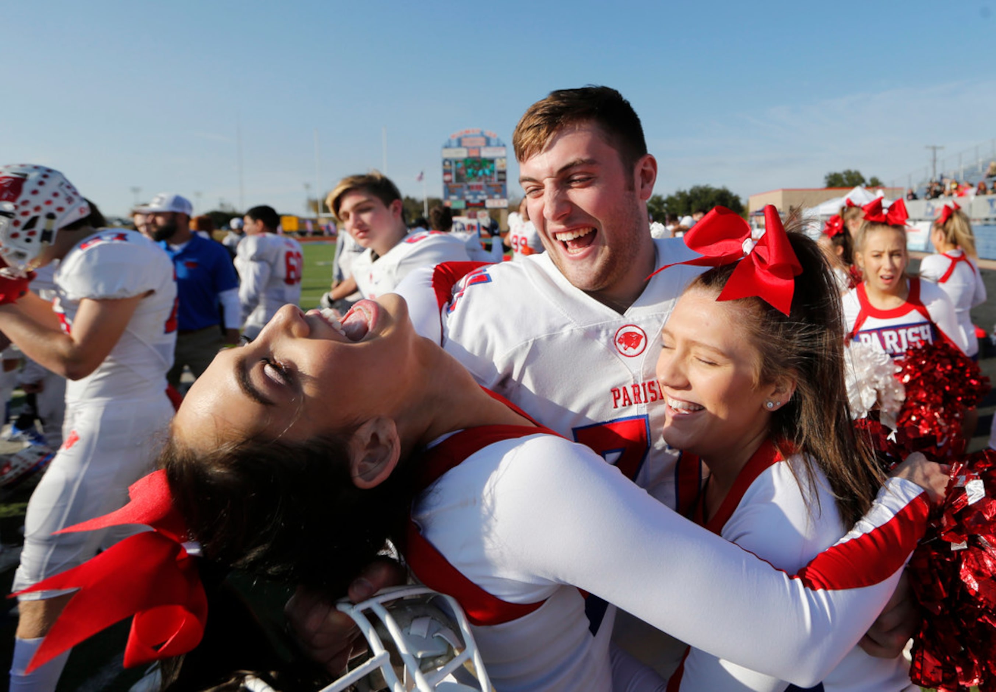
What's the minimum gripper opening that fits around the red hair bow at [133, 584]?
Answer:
About 18.5 cm, judging by the image.
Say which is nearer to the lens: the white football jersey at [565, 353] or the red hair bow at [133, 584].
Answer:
Should be the red hair bow.
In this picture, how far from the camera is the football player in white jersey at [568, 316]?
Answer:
95.0 cm, roughly.
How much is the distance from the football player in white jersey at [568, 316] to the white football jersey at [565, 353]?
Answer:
About 4.5 cm, straight-line.
